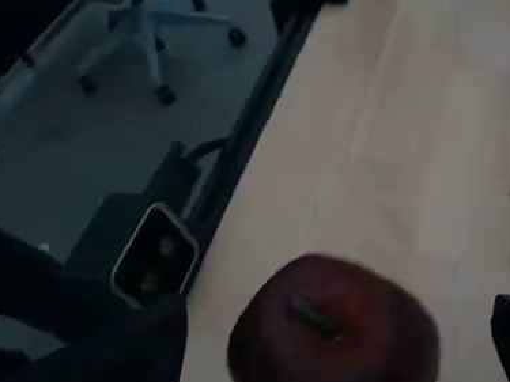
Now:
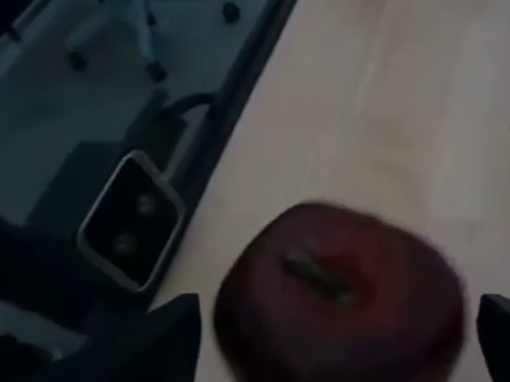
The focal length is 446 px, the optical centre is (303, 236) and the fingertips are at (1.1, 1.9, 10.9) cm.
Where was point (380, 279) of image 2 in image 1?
[366, 323]
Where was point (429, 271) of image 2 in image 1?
[406, 316]
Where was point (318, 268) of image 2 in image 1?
[316, 314]
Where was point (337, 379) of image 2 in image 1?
out of view
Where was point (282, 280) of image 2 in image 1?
[287, 323]
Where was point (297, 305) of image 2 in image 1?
[299, 344]
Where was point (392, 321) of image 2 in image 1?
[376, 357]
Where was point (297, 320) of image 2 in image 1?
[299, 356]
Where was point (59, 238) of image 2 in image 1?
[92, 280]
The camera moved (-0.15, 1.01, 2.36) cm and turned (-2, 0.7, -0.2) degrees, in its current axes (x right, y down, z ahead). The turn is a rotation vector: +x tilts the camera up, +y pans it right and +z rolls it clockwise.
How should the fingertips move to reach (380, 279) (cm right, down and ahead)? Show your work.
In image 1: (366, 323)
Lens distortion: small
With the camera's turn undone = (366, 323) rotated by (2, -0.7, 0.2) degrees = (360, 307)
Shift in y = 307 - 279 = 28 px
Pixels from centre = 307 - 236 = 71 px
Depth = (focal length * move down - pixels from centre * move ahead) / shift = (446 * 1.01 - 71 * 2.36) / 28 = (450.46 - 167.56) / 28 = 282.9 / 28 = 10.1 cm
Right of the camera = (x - centre x) * depth / focal length = (380 - 303) * 10.1 / 446 = 1.7 cm
Down from the camera = (y - centre y) * depth / focal length = (279 - 236) * 10.1 / 446 = 1.0 cm
From the fingertips = (right, down, depth) - fingertips = (1.7, 1.0, 10.1) - (1.1, 1.9, 10.9) = (0.6, -0.9, -0.8) cm
Between the fingers? maybe
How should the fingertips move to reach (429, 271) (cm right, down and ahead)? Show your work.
In image 1: (406, 316)
Lens distortion: small
With the camera's turn undone = (406, 316) rotated by (2, -0.7, 0.2) degrees = (399, 300)
Shift in x = 399 - 429 = -30 px
Pixels from centre = 399 - 303 = 96 px
Depth = (focal length * move right - pixels from centre * move ahead) / shift = (446 * (-0.15) - 96 * 2.36) / (-30) = (-66.9 - 226.56) / (-30) = -293.46 / (-30) = 9.8 cm
Right of the camera = (x - centre x) * depth / focal length = (429 - 303) * 9.8 / 446 = 2.8 cm
Down from the camera = (y - centre y) * depth / focal length = (271 - 236) * 9.8 / 446 = 0.8 cm
From the fingertips = (right, down, depth) - fingertips = (2.8, 0.8, 9.8) - (1.1, 1.9, 10.9) = (1.7, -1.1, -1.1) cm
Between the fingers? maybe
